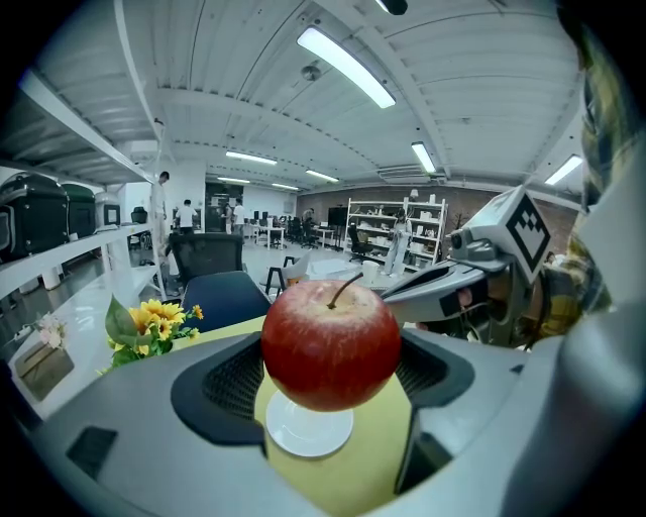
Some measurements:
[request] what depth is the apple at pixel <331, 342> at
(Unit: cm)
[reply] 5.1cm
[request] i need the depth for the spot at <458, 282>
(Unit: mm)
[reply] 106mm
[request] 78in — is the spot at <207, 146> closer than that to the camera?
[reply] No
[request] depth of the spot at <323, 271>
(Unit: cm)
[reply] 208.8cm
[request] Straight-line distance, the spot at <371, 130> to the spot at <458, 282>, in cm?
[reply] 335.6cm
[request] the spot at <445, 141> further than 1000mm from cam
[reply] Yes
